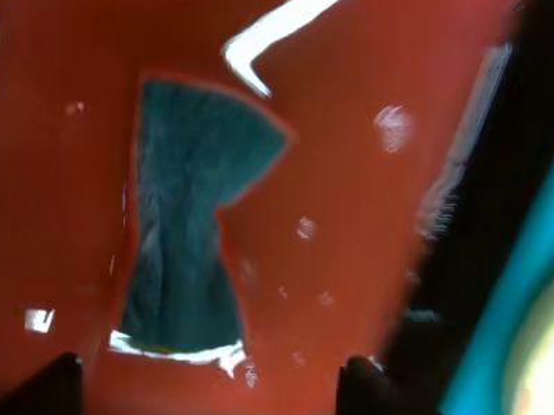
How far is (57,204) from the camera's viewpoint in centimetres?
15.1

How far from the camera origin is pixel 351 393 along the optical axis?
0.293 feet

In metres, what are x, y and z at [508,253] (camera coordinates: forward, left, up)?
(0.200, -0.094, -0.019)

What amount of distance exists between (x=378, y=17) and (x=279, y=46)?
34mm

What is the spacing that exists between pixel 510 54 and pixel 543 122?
0.102ft

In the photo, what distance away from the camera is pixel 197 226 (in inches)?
5.77

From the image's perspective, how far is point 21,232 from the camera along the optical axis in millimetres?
151

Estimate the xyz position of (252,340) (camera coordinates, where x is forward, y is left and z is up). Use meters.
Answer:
(0.184, 0.011, -0.055)

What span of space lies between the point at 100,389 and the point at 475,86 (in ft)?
0.607

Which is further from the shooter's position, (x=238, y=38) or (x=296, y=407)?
(x=296, y=407)

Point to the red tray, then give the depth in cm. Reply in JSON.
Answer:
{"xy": [350, 246], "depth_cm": 17.9}

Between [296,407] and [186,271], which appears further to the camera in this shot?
[296,407]

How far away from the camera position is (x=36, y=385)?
7.1cm

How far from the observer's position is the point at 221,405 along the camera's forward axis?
19.1cm

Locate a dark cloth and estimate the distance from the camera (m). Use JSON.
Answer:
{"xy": [185, 231], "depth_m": 0.145}

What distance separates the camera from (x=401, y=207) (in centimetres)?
17.9

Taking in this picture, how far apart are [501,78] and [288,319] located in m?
0.118

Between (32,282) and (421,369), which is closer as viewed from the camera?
(32,282)

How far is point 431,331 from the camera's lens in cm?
20.2
